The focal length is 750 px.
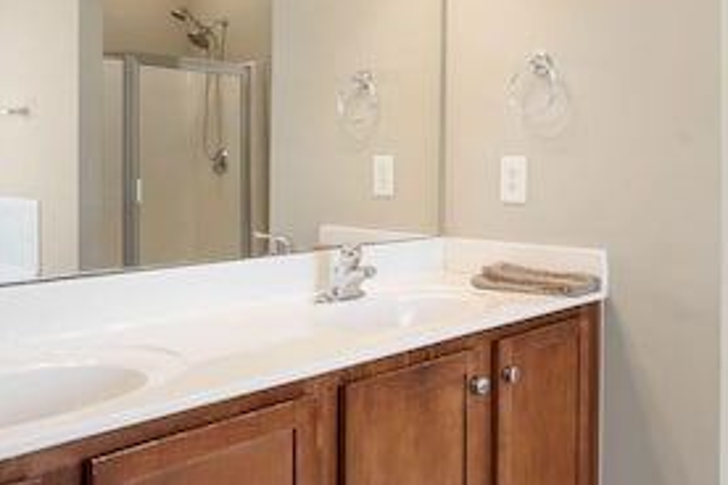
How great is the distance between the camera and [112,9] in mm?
1635

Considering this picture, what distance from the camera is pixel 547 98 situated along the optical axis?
1924 mm

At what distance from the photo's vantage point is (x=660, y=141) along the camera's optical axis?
1.69 metres

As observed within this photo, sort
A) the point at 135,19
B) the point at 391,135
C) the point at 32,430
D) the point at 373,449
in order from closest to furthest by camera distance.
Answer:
1. the point at 32,430
2. the point at 373,449
3. the point at 135,19
4. the point at 391,135

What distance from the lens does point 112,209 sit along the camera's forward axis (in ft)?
5.37

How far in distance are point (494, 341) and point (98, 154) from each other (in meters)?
0.90

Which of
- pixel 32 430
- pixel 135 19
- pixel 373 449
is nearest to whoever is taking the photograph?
pixel 32 430

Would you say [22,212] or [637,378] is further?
[637,378]

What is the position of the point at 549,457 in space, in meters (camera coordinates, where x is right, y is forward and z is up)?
(0.45, 1.75, -0.50)

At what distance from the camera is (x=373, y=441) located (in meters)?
1.39

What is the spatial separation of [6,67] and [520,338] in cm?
115

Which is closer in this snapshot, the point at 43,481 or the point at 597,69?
the point at 43,481

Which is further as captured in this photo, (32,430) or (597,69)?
(597,69)

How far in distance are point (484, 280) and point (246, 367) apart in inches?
33.3

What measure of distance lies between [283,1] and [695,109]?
105cm

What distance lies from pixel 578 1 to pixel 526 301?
0.79 m

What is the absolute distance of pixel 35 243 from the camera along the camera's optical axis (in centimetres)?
153

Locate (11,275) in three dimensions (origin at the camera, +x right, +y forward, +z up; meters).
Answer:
(-0.61, 1.49, -0.05)

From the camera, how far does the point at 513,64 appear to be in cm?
200

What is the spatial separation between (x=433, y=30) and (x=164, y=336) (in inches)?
45.8

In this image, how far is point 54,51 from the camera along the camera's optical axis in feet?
5.12

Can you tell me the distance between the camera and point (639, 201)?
5.74 ft

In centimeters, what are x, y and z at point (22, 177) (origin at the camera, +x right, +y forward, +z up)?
(-61, 152, 13)
